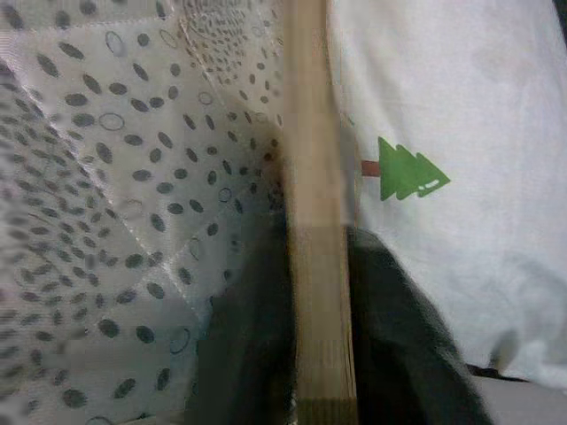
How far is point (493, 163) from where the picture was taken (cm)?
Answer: approximately 22.2 centimeters
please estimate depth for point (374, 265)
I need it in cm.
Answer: approximately 6.8 centimeters
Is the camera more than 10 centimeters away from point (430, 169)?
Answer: yes
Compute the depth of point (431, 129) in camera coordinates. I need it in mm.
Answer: approximately 236 millimeters
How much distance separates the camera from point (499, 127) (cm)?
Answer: approximately 22.6 centimeters
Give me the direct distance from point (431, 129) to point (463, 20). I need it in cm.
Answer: approximately 8.1 centimeters
